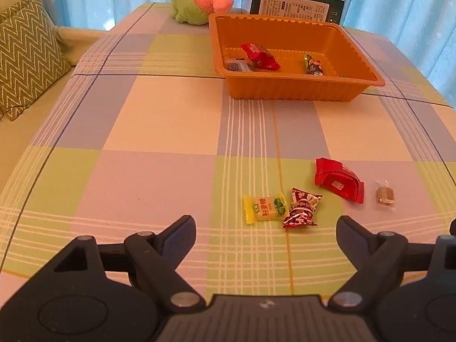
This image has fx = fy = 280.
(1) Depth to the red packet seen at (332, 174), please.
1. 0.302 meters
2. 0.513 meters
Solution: 1
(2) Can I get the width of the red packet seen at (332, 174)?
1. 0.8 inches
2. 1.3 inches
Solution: 2
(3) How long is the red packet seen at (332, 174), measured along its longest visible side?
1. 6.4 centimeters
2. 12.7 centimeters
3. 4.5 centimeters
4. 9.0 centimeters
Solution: 1
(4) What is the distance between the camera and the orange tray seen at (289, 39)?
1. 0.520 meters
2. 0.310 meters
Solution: 1
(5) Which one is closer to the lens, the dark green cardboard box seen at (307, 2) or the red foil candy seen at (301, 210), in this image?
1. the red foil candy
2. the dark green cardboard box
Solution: 1
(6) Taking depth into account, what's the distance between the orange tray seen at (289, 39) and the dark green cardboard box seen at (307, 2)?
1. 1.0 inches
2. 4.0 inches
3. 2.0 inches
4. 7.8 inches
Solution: 2
